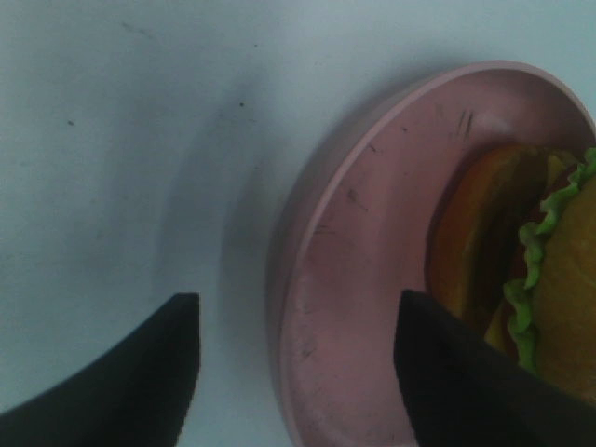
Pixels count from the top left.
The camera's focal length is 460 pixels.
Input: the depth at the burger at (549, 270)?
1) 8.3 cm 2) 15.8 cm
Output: 2
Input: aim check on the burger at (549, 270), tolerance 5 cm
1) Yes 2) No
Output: 2
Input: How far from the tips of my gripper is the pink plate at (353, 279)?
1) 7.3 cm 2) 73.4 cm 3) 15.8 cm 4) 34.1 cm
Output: 1
